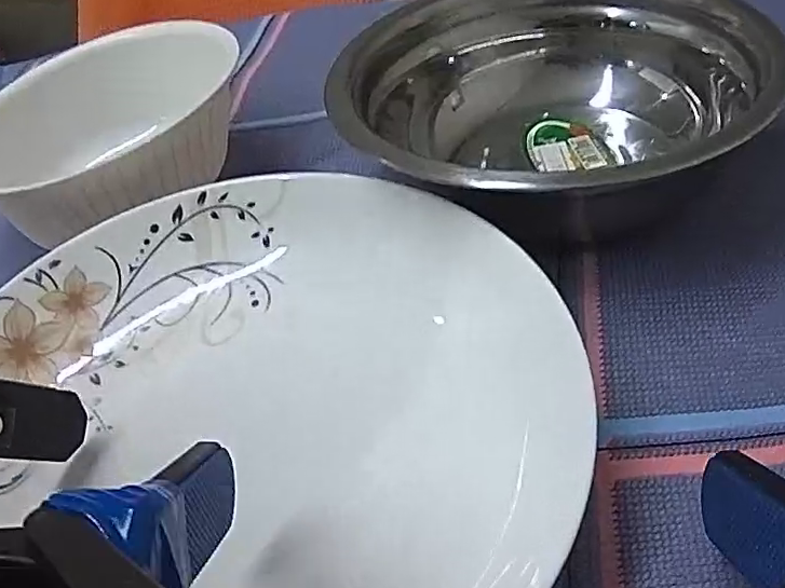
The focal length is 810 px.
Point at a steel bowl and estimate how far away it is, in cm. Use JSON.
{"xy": [571, 103], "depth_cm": 27.8}
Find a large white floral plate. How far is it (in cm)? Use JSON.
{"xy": [391, 375], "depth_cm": 20.1}
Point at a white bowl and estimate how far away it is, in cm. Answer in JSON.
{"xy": [91, 132], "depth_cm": 30.5}
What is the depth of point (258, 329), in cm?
22.1
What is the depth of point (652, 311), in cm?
21.4
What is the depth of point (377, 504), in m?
0.176
